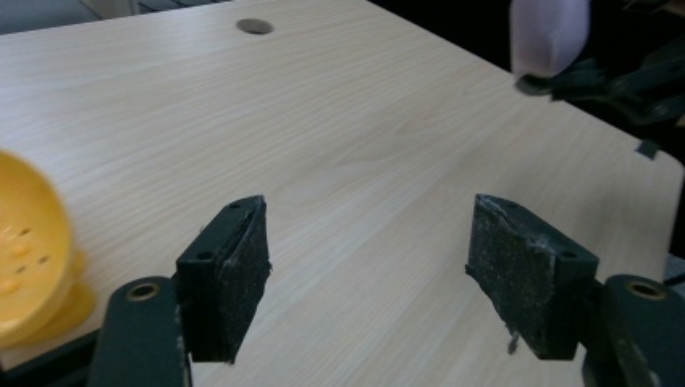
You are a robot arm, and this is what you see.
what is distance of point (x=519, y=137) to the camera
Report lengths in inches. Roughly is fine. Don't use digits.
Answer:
seventeen inches
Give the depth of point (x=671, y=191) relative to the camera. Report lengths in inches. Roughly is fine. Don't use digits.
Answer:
sixteen inches
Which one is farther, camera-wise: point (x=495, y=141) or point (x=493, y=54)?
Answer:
point (x=493, y=54)
